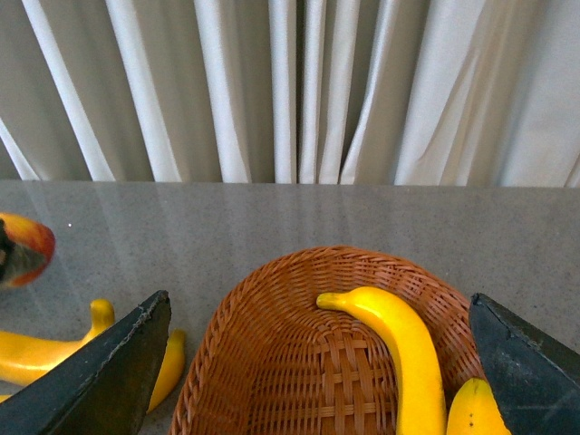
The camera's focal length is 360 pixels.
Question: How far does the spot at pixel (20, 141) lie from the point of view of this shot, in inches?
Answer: 25.6 in

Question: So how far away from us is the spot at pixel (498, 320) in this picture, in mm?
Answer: 87 mm

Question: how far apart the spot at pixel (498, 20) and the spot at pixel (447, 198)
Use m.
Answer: 0.267 m

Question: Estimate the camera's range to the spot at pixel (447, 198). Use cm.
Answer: 61.3 cm

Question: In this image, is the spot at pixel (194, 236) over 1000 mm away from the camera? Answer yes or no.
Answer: No

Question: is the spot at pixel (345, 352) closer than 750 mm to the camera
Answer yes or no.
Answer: Yes

